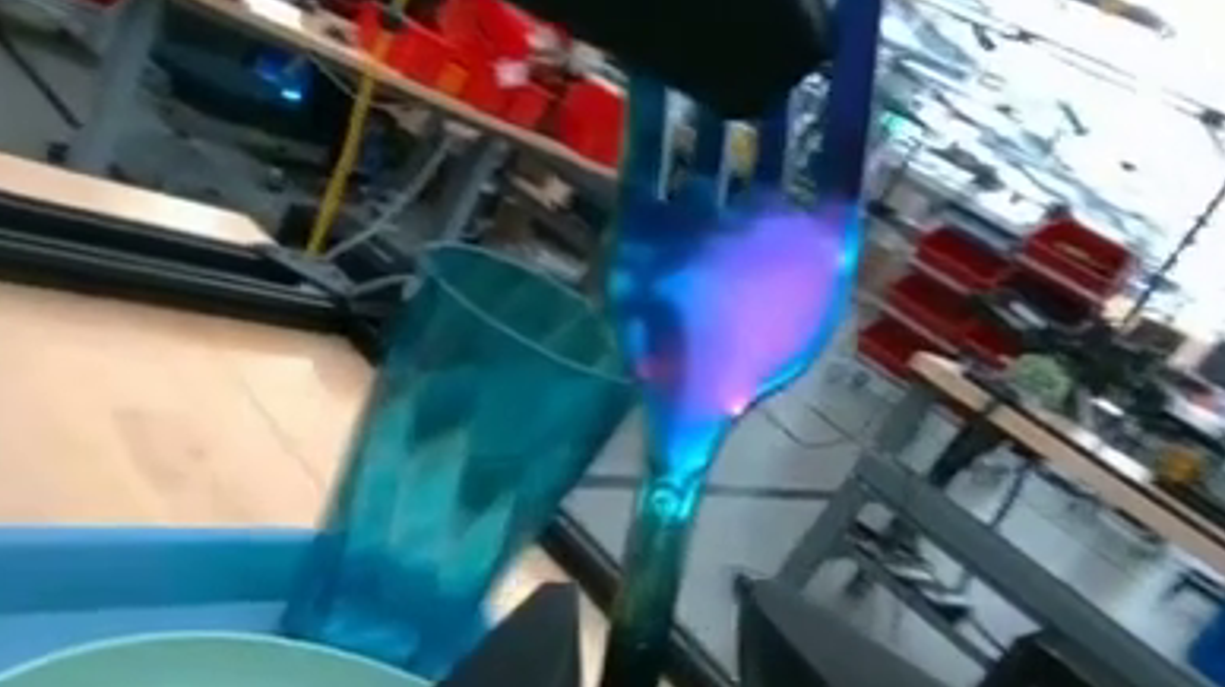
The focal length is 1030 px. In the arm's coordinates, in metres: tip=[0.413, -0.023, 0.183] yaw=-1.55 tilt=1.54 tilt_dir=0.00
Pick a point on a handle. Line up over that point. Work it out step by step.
Handle: pixel (634, 666)
Where the gripper would land: (658, 618)
Gap right in the image ≈ -0.004 m
Gap up in the image ≈ -0.014 m
Image right, in the arm's axes = (cos(yaw), sin(yaw)) = (cos(-1.55), sin(-1.55)) = (0.021, -1.000)
Image up, in the arm's axes = (-sin(yaw), cos(yaw)) = (1.000, 0.021)
Move = gap right × image right + gap up × image up = -0.004 × (0.021, -1.000) + (-0.014) × (1.000, 0.021) = (-0.014, 0.004) m
Goal = tip + move = (0.413, -0.023) + (-0.014, 0.004) = (0.399, -0.019) m
Distance to move = √((-0.014)² + 0.004²) = 0.015 m
Lined up before moving (within 0.02 m)? 0.015 < 0.02, so yes
